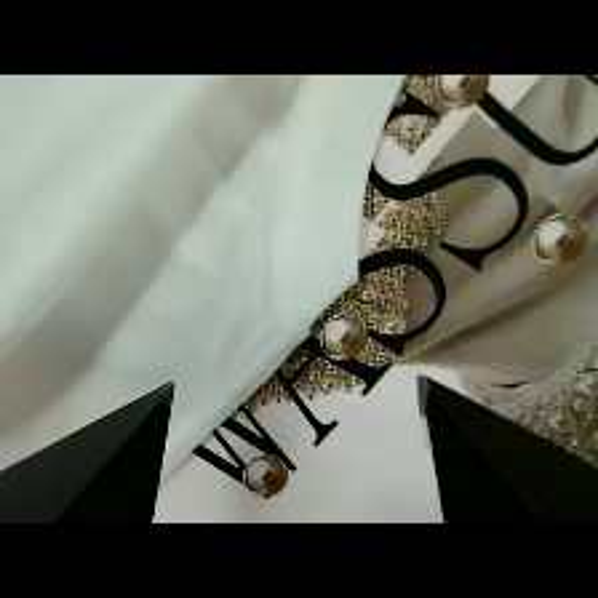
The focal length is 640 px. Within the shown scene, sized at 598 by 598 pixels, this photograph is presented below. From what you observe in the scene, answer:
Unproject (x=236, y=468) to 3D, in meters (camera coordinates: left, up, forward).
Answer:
(0.014, -0.052, 0.211)

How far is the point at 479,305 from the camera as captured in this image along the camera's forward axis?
7.66 inches

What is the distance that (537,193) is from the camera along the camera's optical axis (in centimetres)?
18.7

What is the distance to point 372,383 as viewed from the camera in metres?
0.201

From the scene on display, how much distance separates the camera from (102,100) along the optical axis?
0.627 ft

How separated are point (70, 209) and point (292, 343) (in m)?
0.080

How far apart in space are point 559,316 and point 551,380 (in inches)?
0.76

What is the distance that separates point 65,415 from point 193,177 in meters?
0.091

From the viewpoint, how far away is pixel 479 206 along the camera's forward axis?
190 mm

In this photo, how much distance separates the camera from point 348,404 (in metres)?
0.203

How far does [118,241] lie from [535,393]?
135 mm

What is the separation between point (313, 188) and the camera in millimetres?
193

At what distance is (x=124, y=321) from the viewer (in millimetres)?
206

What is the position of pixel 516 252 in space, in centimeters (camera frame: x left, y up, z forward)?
(-7.1, 1.7, 19.1)

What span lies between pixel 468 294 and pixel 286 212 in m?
0.061

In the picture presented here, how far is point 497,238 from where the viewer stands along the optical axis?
0.191 meters

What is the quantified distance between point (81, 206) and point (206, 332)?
2.15 inches

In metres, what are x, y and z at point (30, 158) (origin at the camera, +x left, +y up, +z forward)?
(0.076, 0.046, 0.197)
